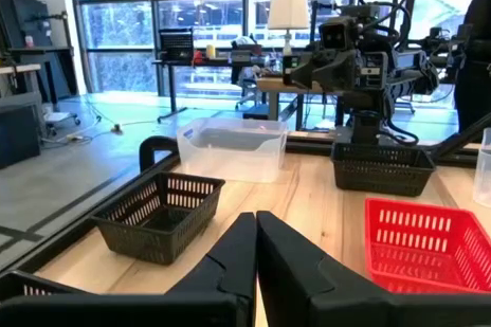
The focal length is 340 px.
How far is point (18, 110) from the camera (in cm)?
323.2
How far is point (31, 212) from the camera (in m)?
2.343
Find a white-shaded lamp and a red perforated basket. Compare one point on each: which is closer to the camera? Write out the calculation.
White-shaded lamp: at (288, 15), depth ≈ 194.6 cm
Red perforated basket: at (432, 254), depth ≈ 39.9 cm
Comparison: 39.9 < 194.6
Closer to the camera: red perforated basket
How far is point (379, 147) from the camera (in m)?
0.635
